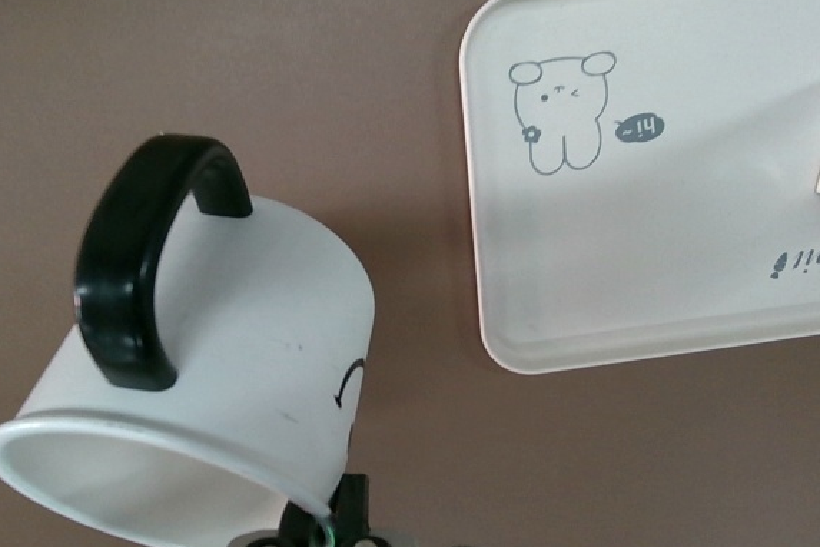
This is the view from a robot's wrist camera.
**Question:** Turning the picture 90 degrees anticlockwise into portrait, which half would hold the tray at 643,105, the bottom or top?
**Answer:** top

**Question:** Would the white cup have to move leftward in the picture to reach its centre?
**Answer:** no

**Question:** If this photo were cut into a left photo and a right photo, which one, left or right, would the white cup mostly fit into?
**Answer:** left

